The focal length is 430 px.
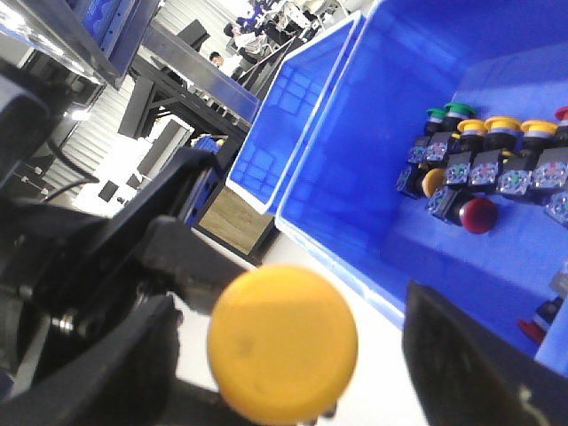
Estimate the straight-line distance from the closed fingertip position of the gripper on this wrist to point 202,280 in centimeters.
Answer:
5.3

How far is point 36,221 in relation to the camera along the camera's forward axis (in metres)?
0.157

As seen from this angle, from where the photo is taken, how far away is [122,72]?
892 mm

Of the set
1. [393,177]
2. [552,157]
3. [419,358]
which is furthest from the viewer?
[393,177]

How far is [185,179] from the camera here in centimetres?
19.2

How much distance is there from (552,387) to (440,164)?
1.619 feet

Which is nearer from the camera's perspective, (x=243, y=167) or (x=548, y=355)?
(x=548, y=355)

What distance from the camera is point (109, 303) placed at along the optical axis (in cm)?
15.6

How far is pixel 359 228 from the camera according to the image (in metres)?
0.604

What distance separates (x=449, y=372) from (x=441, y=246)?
0.449 metres

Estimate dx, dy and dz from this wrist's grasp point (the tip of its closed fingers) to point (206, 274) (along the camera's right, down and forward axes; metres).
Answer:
(-0.030, -0.006, 0.043)

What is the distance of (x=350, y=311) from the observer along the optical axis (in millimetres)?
108

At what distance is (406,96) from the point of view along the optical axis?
0.602m

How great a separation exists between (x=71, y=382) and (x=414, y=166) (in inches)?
21.72

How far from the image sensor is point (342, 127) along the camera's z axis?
58.1 centimetres

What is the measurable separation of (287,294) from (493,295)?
37.6cm

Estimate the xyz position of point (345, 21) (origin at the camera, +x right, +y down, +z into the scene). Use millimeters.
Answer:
(86, -269, 647)

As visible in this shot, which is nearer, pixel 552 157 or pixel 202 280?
pixel 202 280

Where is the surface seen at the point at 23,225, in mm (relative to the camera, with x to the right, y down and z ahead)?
(-91, 8, 152)

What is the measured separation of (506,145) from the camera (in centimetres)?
45.4

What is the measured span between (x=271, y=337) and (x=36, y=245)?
0.095 meters

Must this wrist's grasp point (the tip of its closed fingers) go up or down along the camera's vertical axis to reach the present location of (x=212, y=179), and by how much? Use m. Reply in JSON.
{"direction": "up", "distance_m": 0.043}

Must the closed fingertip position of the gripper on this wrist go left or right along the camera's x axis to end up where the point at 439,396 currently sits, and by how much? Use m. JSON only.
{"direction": "right", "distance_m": 0.032}

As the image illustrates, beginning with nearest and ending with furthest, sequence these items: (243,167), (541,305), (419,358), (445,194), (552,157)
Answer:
(419,358) < (541,305) < (552,157) < (445,194) < (243,167)

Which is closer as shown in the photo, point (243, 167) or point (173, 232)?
point (173, 232)

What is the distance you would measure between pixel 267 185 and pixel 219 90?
249mm

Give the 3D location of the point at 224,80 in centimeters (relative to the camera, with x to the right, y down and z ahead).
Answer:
(-14.4, -28.5, 100.7)
